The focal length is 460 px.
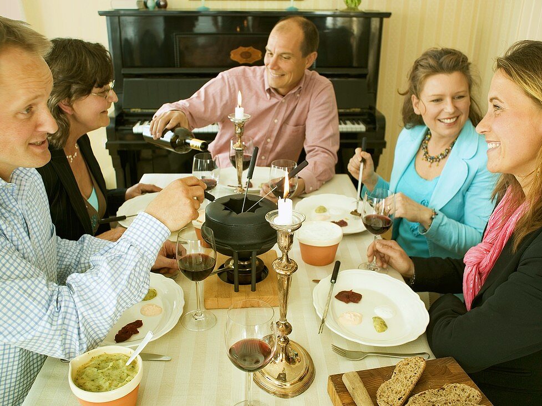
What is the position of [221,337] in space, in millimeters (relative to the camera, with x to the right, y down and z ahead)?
(-124, 336, 1149)

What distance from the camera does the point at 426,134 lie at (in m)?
2.12

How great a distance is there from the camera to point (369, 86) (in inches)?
136

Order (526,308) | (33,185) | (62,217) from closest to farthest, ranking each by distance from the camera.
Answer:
(526,308)
(33,185)
(62,217)

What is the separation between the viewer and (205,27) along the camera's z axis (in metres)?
3.27

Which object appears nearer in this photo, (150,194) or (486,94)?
(150,194)

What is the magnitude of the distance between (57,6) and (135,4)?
65 centimetres

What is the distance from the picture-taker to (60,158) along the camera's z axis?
1.60 m

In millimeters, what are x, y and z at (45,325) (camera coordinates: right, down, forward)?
(-472, 257, 968)

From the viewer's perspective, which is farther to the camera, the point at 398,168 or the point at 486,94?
the point at 486,94

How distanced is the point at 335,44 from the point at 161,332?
9.07 feet

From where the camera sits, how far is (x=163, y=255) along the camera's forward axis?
1.44 m

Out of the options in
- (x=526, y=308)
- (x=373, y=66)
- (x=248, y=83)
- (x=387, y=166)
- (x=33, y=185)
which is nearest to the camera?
(x=526, y=308)

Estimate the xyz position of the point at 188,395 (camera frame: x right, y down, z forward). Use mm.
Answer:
(-174, 409, 978)

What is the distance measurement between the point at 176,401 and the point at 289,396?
238 mm

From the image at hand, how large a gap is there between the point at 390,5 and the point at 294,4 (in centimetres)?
78

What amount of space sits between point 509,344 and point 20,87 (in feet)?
4.04

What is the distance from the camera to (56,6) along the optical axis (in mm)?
3651

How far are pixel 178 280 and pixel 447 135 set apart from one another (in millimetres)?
1294

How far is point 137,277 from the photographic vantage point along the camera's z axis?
109cm

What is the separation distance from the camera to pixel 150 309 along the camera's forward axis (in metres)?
1.22

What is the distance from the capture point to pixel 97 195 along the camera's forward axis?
6.64ft

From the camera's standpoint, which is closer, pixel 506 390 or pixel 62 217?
pixel 506 390
